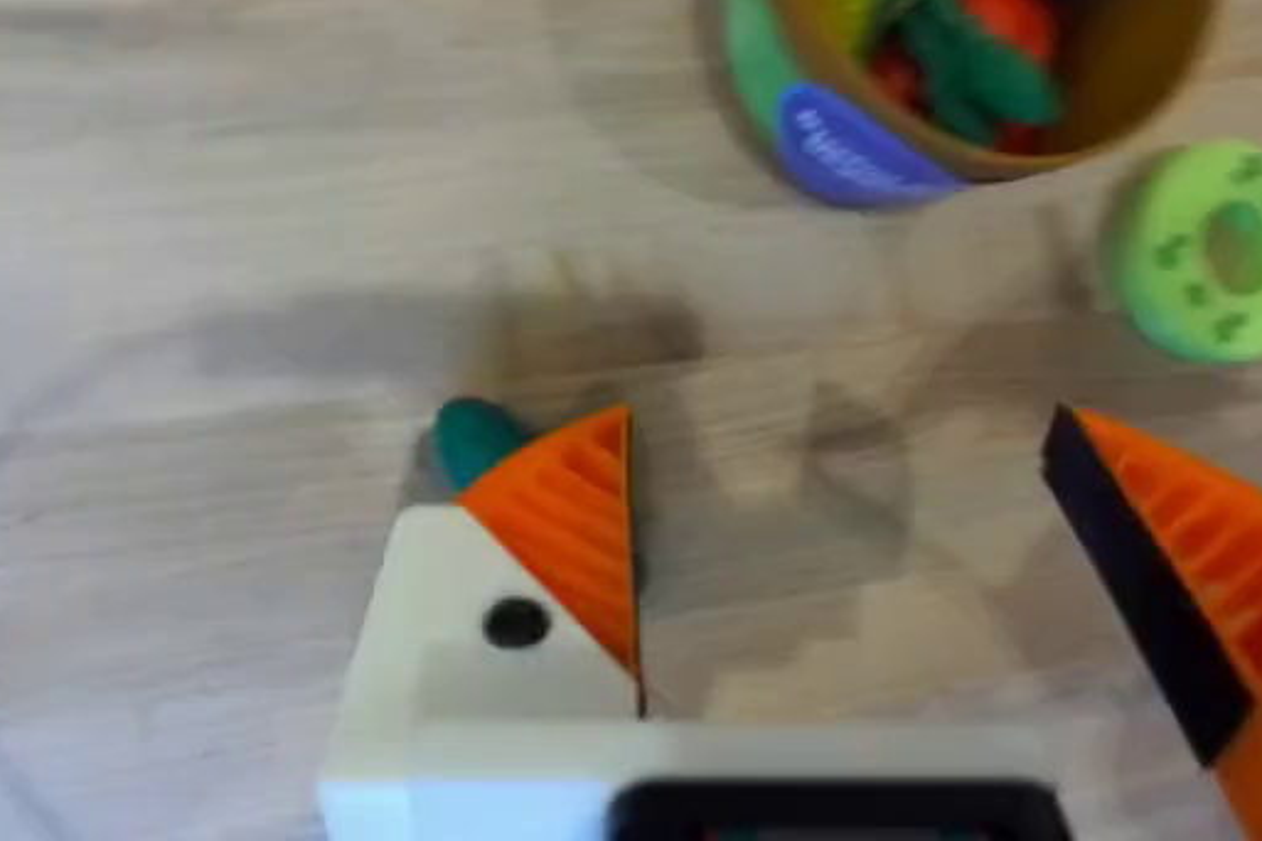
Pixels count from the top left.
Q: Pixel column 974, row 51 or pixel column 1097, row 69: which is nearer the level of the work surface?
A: pixel column 1097, row 69
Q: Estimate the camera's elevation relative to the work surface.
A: 31.3 cm
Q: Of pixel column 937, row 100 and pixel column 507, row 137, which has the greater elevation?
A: pixel column 937, row 100
